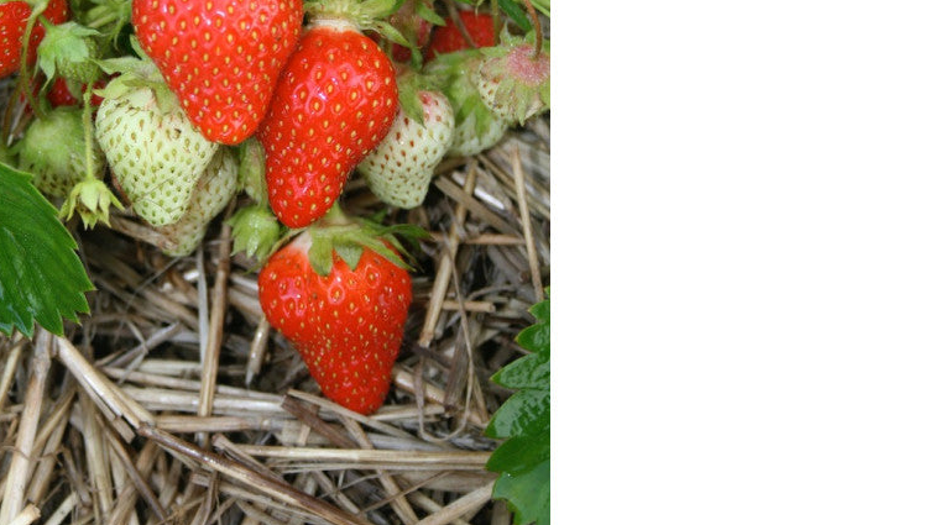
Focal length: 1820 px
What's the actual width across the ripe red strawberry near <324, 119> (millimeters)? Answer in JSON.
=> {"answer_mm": 24}
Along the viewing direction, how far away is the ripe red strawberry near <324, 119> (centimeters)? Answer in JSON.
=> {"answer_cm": 37.0}
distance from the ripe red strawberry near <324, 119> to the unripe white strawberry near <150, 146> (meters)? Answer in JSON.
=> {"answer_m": 0.036}
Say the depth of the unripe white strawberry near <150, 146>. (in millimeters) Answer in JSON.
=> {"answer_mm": 373}
